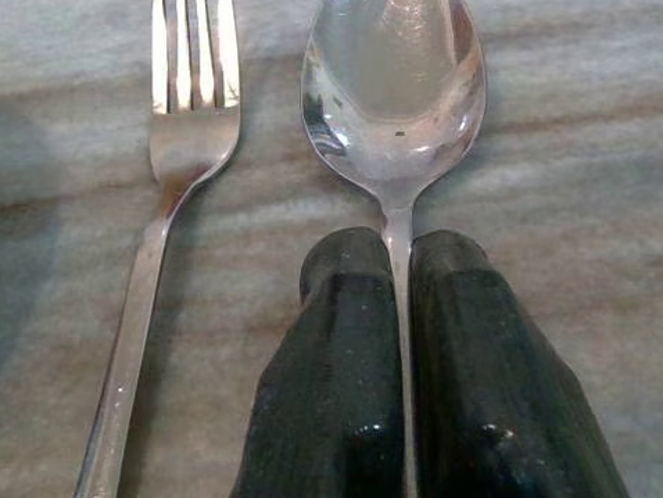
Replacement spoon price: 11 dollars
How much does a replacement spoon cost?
11 dollars.
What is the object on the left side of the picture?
A metal fork.
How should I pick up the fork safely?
Hold it by the handle, away from the tines.
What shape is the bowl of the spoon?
It is a rounded oval that narrows toward the handle.
What distance is the spot at x=181, y=189 from the camera at? (in mm) Digits only.
118
Along the viewing direction, how far away is the spot at x=186, y=350? (in mm) Digits only.
99
Depth reading at the spoon at x=393, y=60? (in mm) Digits only.
125
The spot at x=440, y=236 — depth? (in mm) Digits only.
101
